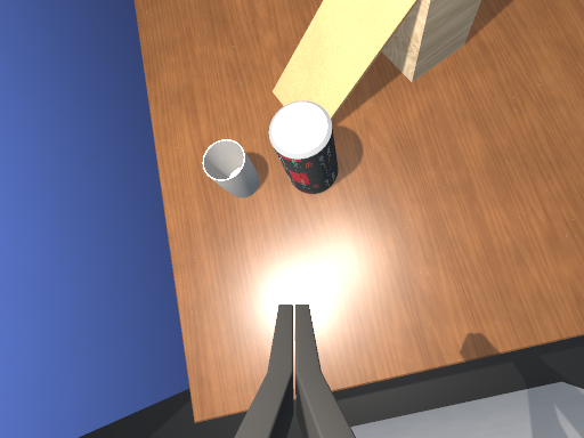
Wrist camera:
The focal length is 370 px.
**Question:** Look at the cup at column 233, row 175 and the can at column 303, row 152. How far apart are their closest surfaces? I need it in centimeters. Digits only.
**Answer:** 3.8

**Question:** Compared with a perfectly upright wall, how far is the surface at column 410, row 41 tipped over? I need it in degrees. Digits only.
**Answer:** 0

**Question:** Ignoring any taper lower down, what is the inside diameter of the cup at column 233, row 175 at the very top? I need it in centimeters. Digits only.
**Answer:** 4.9

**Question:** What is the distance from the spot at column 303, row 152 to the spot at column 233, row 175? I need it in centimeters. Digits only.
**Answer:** 16.9

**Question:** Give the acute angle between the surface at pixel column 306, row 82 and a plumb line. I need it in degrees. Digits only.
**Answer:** 48

